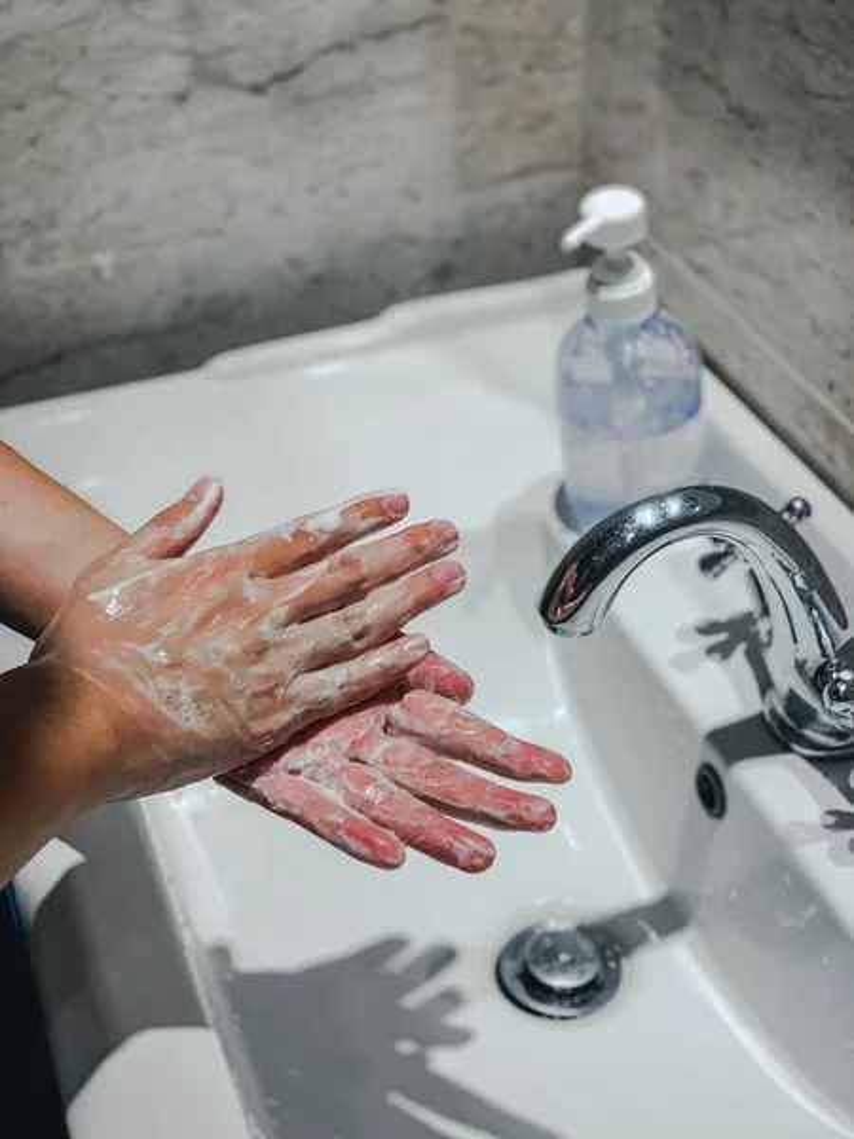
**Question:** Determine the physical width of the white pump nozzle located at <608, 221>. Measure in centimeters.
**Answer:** 3.2 cm

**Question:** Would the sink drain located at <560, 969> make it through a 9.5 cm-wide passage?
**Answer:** yes

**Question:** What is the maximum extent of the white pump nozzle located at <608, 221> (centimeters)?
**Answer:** 4.8 cm

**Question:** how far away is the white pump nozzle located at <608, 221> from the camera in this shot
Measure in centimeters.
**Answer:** 104.5 cm

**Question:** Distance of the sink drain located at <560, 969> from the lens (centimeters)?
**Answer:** 106.9 cm

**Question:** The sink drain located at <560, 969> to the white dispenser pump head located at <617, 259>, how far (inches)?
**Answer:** 14.5 in

